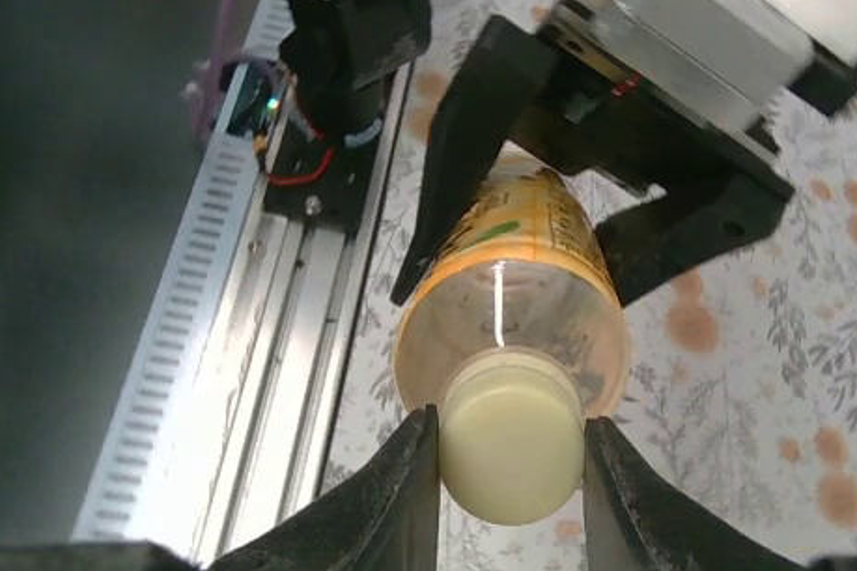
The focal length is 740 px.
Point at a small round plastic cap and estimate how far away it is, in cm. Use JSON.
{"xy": [510, 413], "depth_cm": 14.1}
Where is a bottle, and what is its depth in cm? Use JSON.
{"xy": [518, 252], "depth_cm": 17.6}
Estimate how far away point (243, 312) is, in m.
0.499
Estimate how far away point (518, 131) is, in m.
0.258
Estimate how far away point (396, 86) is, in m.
0.605
